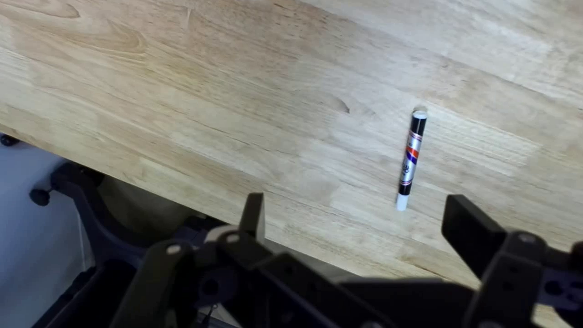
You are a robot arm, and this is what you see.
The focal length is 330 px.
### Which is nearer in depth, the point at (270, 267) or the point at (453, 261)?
point at (270, 267)

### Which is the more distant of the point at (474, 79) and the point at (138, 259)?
point at (138, 259)

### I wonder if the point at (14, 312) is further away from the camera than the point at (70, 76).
Yes

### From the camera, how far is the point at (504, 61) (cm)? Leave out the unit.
34.9

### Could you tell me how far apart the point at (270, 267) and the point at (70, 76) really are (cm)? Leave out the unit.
53.7

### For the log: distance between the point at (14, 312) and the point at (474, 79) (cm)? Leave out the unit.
206.3

